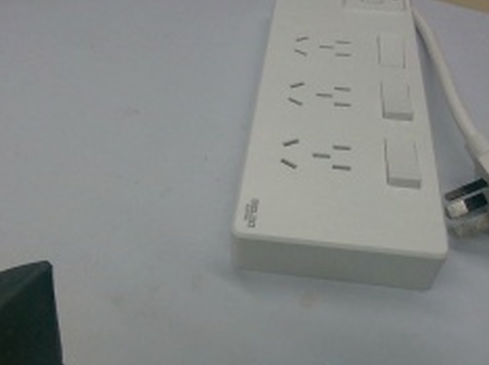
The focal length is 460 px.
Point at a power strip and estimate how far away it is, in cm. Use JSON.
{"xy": [339, 211], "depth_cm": 18.8}
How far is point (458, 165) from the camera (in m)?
0.234
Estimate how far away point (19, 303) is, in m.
0.077
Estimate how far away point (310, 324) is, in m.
0.185
